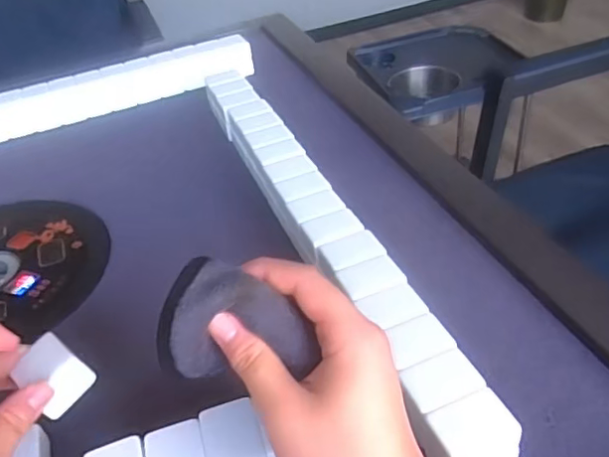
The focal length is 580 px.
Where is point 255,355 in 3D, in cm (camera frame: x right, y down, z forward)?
(-2.3, 6.1, 28.1)

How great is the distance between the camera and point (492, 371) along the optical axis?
425mm

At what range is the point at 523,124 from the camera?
143.5cm

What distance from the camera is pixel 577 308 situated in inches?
17.78

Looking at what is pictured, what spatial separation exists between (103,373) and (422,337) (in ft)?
0.821

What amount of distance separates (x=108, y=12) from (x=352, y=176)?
3.730 feet

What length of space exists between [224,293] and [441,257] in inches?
11.42

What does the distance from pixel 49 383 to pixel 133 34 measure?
1356 mm

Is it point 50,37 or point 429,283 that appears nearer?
point 429,283

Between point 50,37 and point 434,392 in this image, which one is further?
point 50,37

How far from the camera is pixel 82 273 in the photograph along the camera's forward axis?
554 millimetres

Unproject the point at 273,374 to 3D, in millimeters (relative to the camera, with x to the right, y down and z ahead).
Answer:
(-14, 69, 276)

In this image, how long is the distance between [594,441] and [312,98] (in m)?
0.536

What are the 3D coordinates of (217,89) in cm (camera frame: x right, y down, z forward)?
(-10.9, -17.4, 73.2)

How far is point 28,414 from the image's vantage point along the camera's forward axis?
0.329 metres

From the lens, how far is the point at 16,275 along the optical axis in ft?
1.853

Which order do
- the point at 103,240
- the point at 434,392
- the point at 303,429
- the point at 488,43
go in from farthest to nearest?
1. the point at 488,43
2. the point at 103,240
3. the point at 434,392
4. the point at 303,429

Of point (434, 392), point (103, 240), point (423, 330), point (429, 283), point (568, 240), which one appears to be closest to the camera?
point (434, 392)

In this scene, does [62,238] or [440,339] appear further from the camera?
[62,238]

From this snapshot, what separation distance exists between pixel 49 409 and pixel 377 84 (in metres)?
1.133

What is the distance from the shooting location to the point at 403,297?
0.428 metres

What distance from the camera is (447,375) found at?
373mm

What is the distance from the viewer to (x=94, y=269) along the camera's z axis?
0.555m
